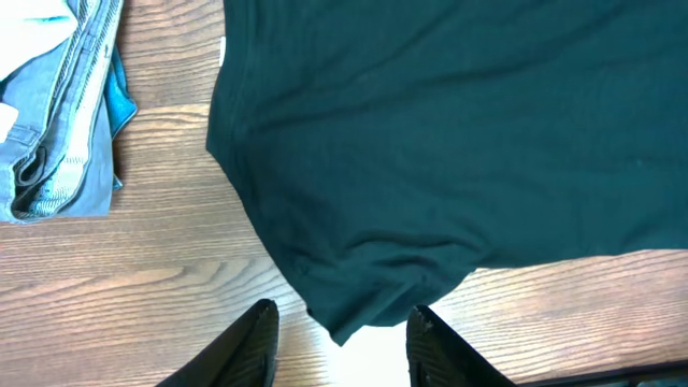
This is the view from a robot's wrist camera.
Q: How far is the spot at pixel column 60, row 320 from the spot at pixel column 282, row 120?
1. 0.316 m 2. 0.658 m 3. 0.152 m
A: 1
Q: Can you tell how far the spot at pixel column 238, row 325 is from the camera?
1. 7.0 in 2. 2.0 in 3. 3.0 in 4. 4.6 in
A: 3
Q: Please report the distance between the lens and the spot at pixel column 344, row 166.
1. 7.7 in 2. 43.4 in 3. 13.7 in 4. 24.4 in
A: 3
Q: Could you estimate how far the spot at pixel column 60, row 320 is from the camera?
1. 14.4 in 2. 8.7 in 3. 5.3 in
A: 1
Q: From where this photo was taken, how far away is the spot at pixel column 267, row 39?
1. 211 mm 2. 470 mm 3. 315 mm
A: 3
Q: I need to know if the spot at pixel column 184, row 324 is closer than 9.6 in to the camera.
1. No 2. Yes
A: 1
